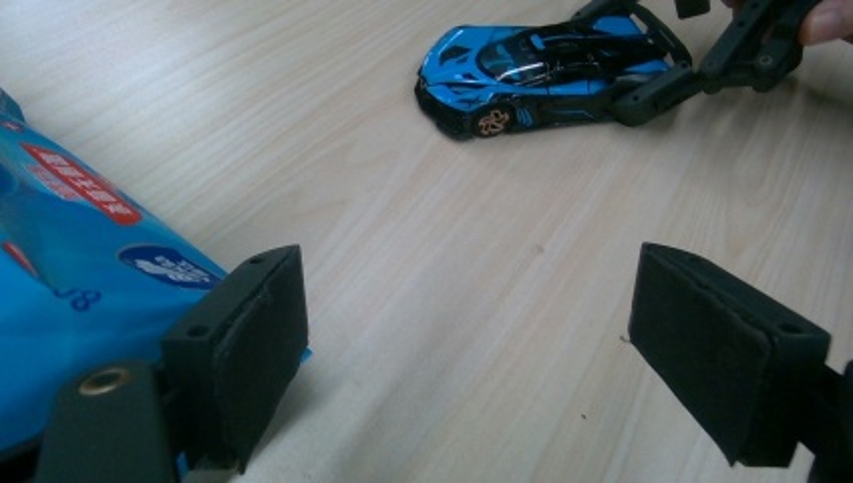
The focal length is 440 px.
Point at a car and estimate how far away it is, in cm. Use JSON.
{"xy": [509, 77], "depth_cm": 23.2}
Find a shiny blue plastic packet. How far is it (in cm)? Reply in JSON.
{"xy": [105, 276], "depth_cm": 11.2}
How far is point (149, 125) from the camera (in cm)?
22.2
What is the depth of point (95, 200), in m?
0.16
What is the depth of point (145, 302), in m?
0.11
